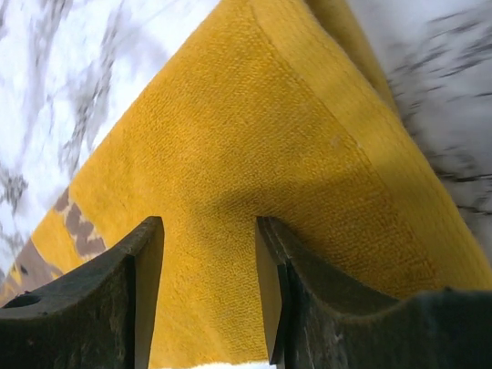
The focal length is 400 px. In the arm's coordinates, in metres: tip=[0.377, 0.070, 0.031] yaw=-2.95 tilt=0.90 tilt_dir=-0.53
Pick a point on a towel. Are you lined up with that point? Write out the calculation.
Towel: at (259, 132)
Where the gripper would land if it went straight down: (228, 216)
Gap right in the picture ≈ 0.016 m
Gap up in the picture ≈ 0.037 m
Picture right, in the arm's axes = (cos(yaw), sin(yaw)) = (cos(-2.95), sin(-2.95)) = (-0.982, -0.190)
Picture up, in the arm's axes = (-sin(yaw), cos(yaw)) = (0.190, -0.982)
Move = gap right · picture right + gap up · picture up = 0.016 · (-0.982, -0.190) + 0.037 · (0.190, -0.982) = (-0.009, -0.039) m
Goal = tip + move = (0.377, 0.070) + (-0.009, -0.039) = (0.368, 0.031) m
Distance to move = √((-0.009)² + (-0.039)²) = 0.040 m
Lined up (within 0.02 m)? 0.040 ≥ 0.02, so no
